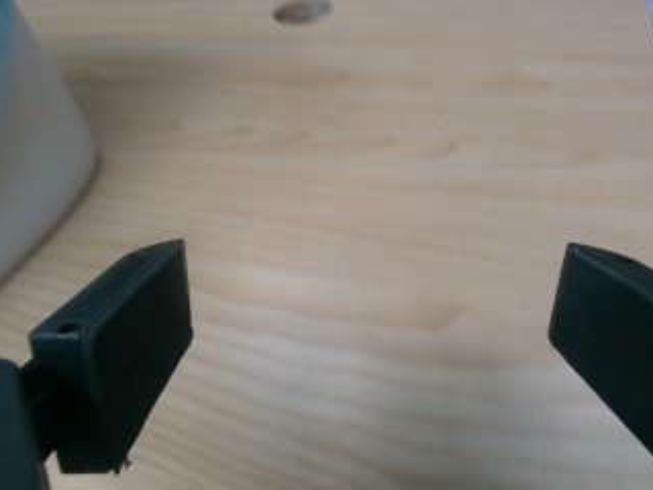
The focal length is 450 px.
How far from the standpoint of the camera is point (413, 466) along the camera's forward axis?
0.139 m

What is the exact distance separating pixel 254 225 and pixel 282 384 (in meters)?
0.083

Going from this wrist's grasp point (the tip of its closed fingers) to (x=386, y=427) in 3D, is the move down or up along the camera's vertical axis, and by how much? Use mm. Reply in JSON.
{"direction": "down", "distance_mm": 54}

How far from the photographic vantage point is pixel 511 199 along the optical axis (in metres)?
0.204

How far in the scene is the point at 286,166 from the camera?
24.1 centimetres

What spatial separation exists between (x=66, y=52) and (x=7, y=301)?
27.0 cm

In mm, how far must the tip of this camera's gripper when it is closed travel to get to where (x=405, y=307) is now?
69

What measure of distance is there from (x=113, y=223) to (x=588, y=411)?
0.733 feet

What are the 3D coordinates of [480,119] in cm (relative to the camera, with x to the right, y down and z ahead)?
(8.5, -6.9, 24.4)

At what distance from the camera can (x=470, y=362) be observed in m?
0.158

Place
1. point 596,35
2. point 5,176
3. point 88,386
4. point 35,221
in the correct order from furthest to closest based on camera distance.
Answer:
1. point 596,35
2. point 35,221
3. point 5,176
4. point 88,386

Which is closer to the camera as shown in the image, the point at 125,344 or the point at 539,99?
the point at 125,344

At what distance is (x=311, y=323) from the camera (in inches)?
6.96

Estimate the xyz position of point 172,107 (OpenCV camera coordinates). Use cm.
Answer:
(-10.3, -9.2, 29.6)

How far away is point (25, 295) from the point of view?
0.675ft

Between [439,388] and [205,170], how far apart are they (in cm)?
16.9

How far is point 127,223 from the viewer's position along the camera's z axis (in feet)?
0.748

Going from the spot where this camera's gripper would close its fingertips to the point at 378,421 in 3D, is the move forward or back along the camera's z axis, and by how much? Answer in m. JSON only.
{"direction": "forward", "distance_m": 0.037}

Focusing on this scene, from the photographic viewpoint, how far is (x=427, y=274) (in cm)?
18.4

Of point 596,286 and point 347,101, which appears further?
point 347,101

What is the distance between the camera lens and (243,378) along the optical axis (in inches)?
6.51

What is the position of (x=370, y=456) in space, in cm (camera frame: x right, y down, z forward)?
(1.4, 6.8, 14.3)

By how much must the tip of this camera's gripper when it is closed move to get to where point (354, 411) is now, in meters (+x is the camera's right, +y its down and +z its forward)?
(0.001, 0.051, 0.040)

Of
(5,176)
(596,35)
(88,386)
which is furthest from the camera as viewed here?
(596,35)

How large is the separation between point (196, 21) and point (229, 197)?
0.238 m

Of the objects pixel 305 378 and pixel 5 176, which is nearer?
pixel 305 378

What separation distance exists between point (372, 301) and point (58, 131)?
0.177m
